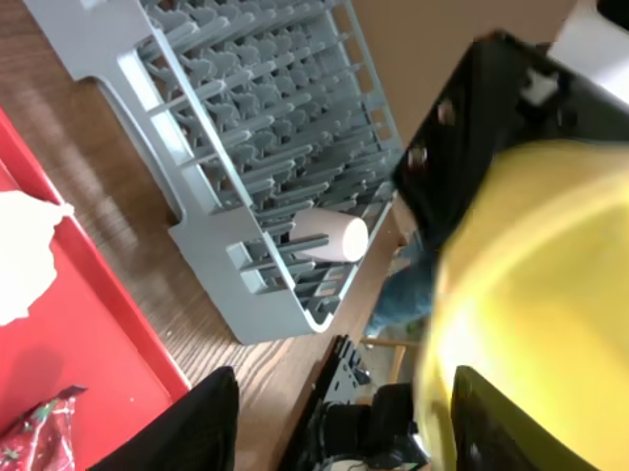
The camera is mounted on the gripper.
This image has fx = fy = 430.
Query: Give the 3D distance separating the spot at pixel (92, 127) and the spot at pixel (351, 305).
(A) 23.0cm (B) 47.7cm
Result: B
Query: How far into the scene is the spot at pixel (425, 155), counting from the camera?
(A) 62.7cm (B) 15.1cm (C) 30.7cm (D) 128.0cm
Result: B
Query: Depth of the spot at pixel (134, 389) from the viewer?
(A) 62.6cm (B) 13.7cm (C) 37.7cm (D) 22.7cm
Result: C
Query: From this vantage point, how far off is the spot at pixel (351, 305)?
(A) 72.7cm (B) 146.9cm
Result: A
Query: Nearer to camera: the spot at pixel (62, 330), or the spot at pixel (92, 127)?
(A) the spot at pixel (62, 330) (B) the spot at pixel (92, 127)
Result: A
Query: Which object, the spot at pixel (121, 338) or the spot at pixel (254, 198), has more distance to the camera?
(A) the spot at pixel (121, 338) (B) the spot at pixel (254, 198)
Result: B
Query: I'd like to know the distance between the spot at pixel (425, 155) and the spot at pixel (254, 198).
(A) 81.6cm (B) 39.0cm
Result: B
